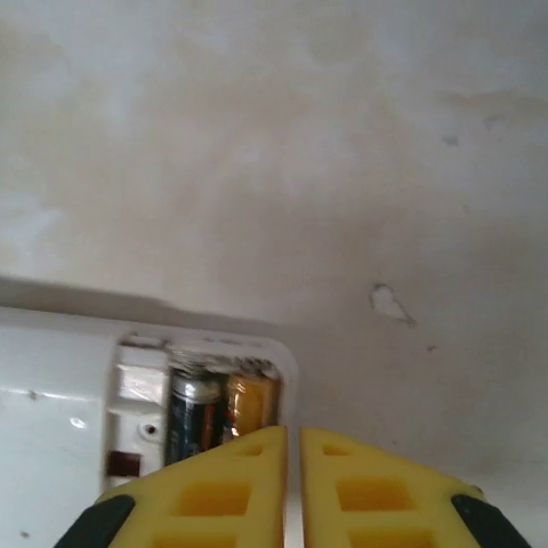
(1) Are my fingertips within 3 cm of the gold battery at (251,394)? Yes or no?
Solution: Yes.
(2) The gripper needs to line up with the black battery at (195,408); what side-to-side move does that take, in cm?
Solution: 1.9 left
